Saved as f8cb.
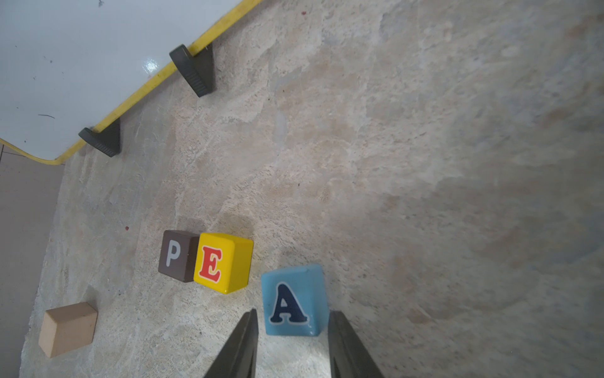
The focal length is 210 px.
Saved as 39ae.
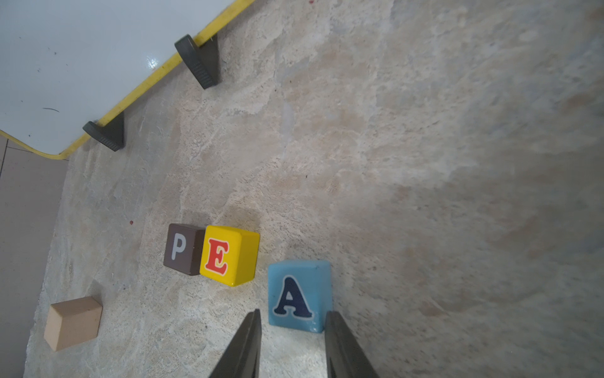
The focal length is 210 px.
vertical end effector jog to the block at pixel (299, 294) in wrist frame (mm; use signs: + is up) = +9
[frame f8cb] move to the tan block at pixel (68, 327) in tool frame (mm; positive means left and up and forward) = (+217, -104, +67)
